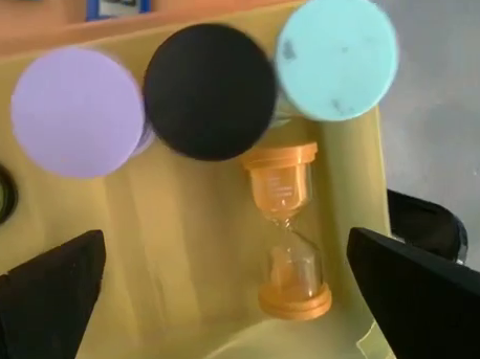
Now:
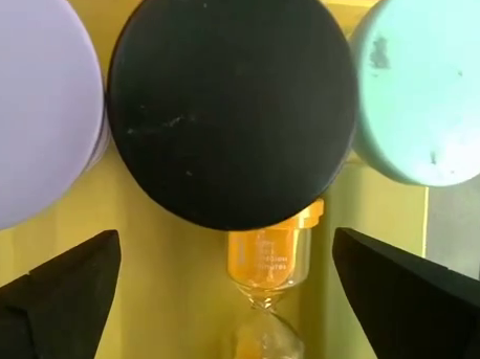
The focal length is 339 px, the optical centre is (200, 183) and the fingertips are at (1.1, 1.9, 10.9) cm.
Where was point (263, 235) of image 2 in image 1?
[271, 173]
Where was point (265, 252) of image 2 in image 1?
[274, 185]
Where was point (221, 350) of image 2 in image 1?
[261, 266]
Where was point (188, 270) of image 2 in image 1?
[228, 209]
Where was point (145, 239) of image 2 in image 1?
[194, 192]
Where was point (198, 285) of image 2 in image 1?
[237, 219]
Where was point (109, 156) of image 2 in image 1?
[160, 140]
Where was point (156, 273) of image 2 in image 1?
[206, 214]
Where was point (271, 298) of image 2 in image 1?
[289, 219]
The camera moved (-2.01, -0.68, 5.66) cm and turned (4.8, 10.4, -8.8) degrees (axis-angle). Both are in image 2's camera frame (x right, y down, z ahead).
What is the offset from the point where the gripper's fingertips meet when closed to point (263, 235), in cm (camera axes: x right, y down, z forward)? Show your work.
Match in image 1: (271, 173)
Lens distortion: small
Without the rotation = (271, 173) rotated by (-4.8, -10.4, 8.8) degrees = (207, 207)
Parallax in x = 207 − 263 = -56 px
Pixels from centre = 207 − 200 = 7 px
Depth = (focal length × move right − pixels from centre × move ahead) / parallax = (339 × (-2.01) − 7 × 5.66) / (-56) = (-681.39 − 39.62) / (-56) = -721.01 / (-56) = 12.9 cm
Right of the camera = (x − centre x) × depth / focal length = (263 − 200) × 12.9 / 339 = 2.4 cm
Down from the camera = (y − centre y) × depth / focal length = (235 − 183) × 12.9 / 339 = 2.0 cm
Offset = (right, down, depth) − fingertips = (2.4, 2.0, 12.9) − (1.1, 1.9, 10.9) = (1.3, 0.1, 2.0) cm
Would the fingertips close on that exact spot? no
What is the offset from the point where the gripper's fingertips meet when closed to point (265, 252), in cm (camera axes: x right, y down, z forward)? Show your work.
Match in image 1: (274, 185)
Lens distortion: small
Without the rotation = (274, 185) rotated by (-4.8, -10.4, 8.8) degrees = (208, 220)
Parallax in x = 208 − 265 = -57 px
Pixels from centre = 208 − 200 = 8 px
Depth = (focal length × move right − pixels from centre × move ahead) / parallax = (339 × (-2.01) − 8 × 5.66) / (-57) = (-681.39 − 45.28) / (-57) = -726.67 / (-57) = 12.7 cm
Right of the camera = (x − centre x) × depth / focal length = (265 − 200) × 12.7 / 339 = 2.4 cm
Down from the camera = (y − centre y) × depth / focal length = (252 − 183) × 12.7 / 339 = 2.6 cm
Offset = (right, down, depth) − fingertips = (2.4, 2.6, 12.7) − (1.1, 1.9, 10.9) = (1.3, 0.7, 1.8) cm
Would the fingertips close on that exact spot? maybe
